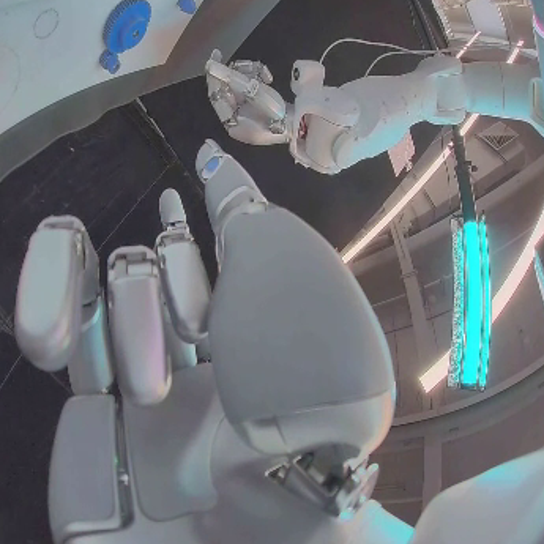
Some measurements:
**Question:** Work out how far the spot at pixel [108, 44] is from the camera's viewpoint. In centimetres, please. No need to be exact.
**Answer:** I'd say 12 centimetres.

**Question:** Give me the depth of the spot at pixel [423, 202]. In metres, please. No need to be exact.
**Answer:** Somewhere near 2.73 metres.

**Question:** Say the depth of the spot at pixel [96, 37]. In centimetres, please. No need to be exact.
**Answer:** Maybe 11 centimetres.

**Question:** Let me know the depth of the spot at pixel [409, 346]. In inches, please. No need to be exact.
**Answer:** Looks like 99 inches.

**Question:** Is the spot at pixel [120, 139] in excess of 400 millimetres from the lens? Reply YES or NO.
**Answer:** YES.

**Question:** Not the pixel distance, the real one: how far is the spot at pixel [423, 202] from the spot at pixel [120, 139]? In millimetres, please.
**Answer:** roughly 3588 millimetres

